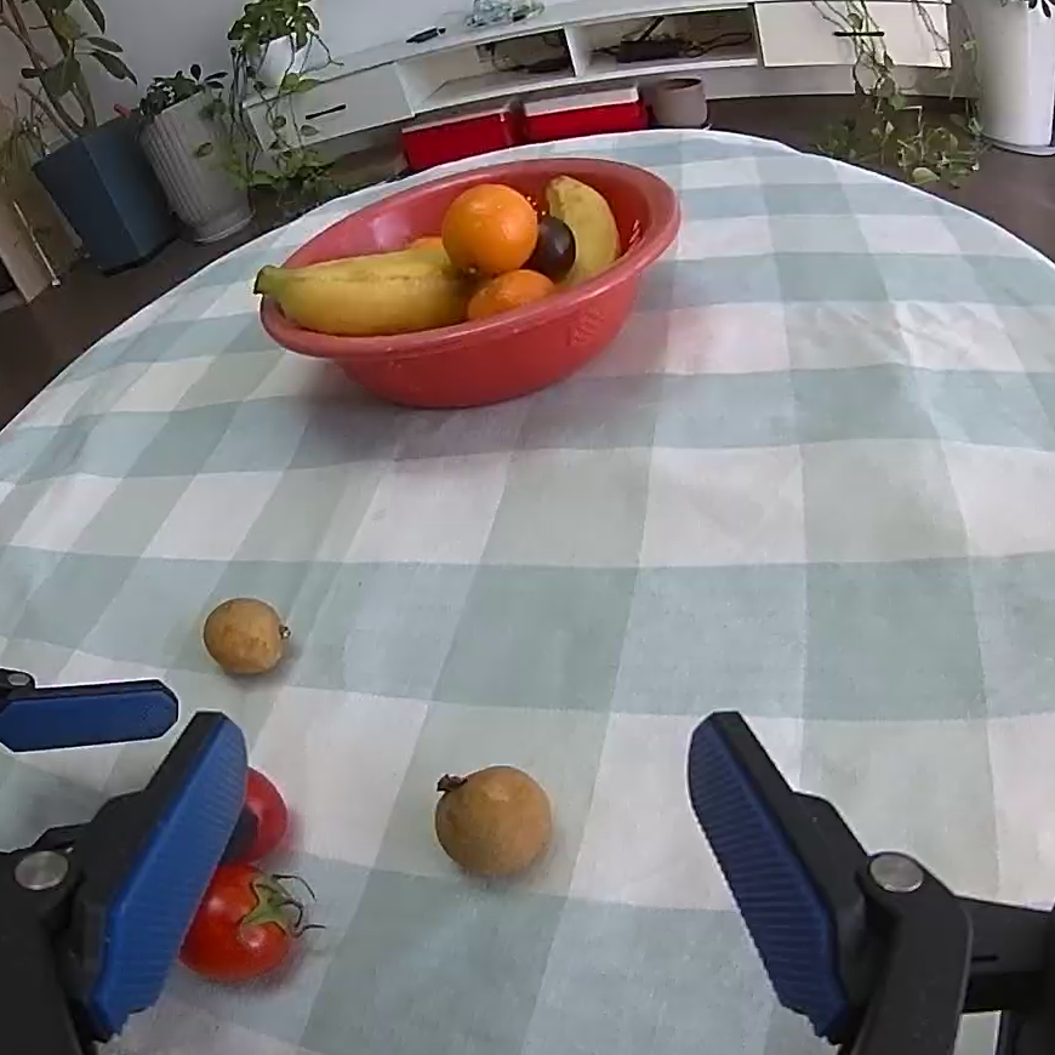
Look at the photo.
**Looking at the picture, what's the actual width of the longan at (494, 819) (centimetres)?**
2.8 centimetres

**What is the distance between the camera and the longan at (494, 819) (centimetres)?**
15.8 centimetres

